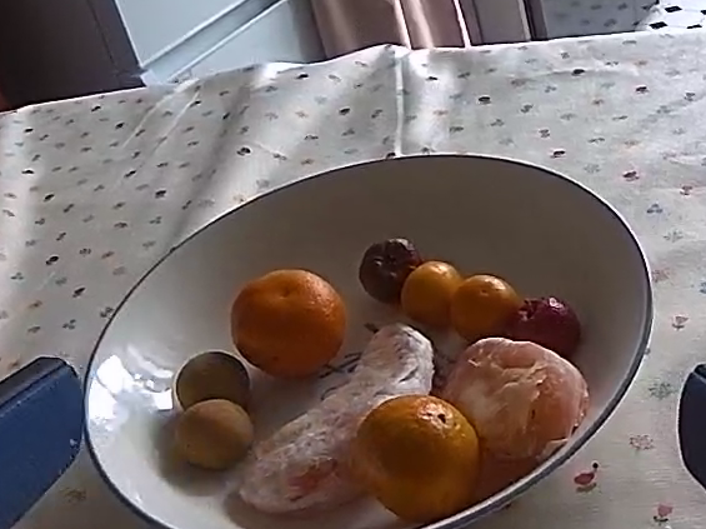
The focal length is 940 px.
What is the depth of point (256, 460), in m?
0.307
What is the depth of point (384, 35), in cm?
143.0
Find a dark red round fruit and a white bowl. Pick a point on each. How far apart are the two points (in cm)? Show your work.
Dark red round fruit: pixel (387, 264), depth: about 37.5 cm
White bowl: pixel (526, 224), depth: about 37.2 cm
Gap across the image: about 5.8 cm
Depth gap = 37.5 - 37.2 = 0.3 cm
Straight-line distance = sqrt(gap across the image^2 + depth gap^2) = sqrt(5.8^2 + 0.3^2) = 5.8 cm
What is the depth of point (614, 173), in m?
0.435
